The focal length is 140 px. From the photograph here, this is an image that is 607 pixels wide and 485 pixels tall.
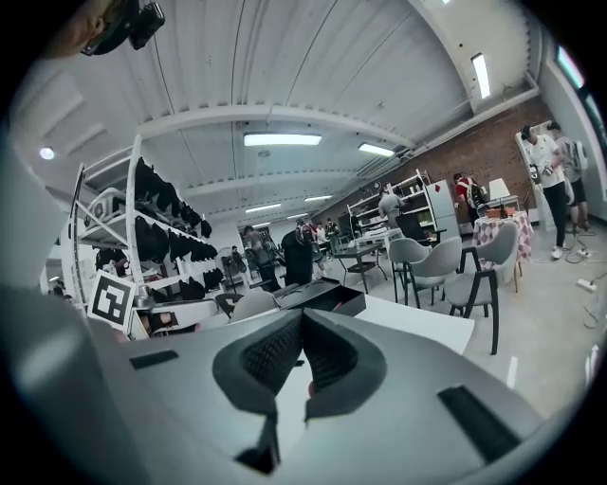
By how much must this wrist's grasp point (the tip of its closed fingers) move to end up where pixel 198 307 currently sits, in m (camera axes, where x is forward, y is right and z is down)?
(0.070, -0.150, 0.048)

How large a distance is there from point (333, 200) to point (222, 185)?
3650 millimetres

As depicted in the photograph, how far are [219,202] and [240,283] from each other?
2696 mm

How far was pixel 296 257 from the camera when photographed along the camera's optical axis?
1.323m

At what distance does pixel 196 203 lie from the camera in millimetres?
3243

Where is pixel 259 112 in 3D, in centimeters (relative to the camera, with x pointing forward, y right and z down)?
(137.0, -53.9, -158.4)

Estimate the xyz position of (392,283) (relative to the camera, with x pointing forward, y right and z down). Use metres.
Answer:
(1.953, 1.371, 0.667)

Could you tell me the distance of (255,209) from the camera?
13.969 ft

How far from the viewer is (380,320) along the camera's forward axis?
32.5 centimetres

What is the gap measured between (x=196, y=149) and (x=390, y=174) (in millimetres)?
4985

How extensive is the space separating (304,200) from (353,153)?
214.1cm

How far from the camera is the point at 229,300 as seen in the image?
1.617 m

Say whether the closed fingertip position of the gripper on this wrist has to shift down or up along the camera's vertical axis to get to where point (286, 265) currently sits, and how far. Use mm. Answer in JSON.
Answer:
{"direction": "down", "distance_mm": 213}

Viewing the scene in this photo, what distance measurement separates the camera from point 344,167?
3.913 m

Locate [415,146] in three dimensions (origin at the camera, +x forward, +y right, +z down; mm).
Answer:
(2871, 3066, -2571)

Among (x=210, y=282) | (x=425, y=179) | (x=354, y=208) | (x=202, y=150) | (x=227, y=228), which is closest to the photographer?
(x=210, y=282)

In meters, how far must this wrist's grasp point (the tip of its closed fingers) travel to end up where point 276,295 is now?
0.851

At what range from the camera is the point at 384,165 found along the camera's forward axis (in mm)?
3608

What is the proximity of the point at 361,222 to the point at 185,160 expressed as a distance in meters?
5.102

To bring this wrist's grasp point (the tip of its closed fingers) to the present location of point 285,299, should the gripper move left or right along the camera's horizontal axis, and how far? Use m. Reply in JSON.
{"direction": "left", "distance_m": 0.056}

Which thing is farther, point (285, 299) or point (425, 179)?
point (425, 179)

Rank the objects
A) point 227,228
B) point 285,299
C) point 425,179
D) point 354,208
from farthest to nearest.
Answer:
point 354,208
point 227,228
point 425,179
point 285,299

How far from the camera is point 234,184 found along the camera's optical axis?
2996 mm

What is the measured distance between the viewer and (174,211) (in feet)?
3.429

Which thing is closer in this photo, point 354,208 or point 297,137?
point 297,137

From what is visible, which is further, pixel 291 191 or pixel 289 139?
pixel 291 191

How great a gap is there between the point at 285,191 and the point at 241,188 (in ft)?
4.612
